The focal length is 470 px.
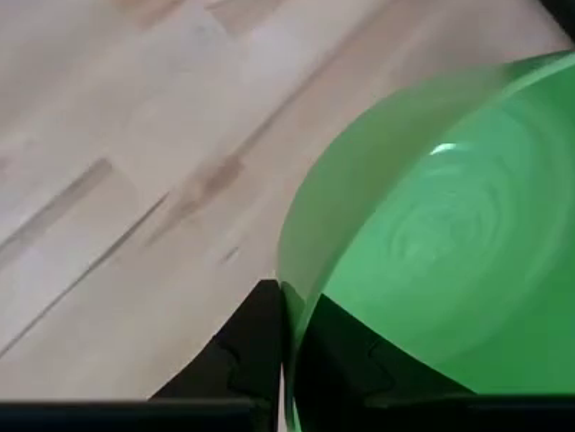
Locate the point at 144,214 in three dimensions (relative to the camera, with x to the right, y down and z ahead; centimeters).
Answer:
(-9.0, -0.1, 28.5)

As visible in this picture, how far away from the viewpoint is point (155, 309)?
0.277m

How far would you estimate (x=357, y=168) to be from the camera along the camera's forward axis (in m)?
0.100

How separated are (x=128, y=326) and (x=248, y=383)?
0.230 m

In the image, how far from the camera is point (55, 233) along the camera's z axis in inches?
10.31

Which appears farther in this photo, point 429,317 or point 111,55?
point 111,55

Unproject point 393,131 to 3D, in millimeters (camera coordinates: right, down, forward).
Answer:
(22, -17, 99)

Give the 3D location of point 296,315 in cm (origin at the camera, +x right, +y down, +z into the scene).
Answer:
(0.1, 1.9, 8.7)

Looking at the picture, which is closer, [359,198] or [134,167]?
[359,198]

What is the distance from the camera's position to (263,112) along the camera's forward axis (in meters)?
0.332

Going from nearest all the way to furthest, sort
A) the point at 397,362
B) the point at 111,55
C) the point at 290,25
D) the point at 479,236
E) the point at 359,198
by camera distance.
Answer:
the point at 397,362 < the point at 359,198 < the point at 479,236 < the point at 111,55 < the point at 290,25

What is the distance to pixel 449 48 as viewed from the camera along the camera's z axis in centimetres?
41.8

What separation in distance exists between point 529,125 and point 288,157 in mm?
214

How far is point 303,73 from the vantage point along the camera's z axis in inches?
13.88

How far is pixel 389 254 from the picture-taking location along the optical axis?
13.8 cm

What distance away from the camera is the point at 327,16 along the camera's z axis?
0.371 meters

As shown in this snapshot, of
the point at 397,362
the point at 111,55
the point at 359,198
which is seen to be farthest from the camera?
the point at 111,55

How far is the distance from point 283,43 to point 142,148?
136 mm

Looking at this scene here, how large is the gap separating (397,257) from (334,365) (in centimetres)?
7.8

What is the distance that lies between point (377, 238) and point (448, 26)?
35.4 cm

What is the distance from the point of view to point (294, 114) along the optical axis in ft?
1.124

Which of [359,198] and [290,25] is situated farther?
[290,25]

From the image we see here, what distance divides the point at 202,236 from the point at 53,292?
3.73 inches
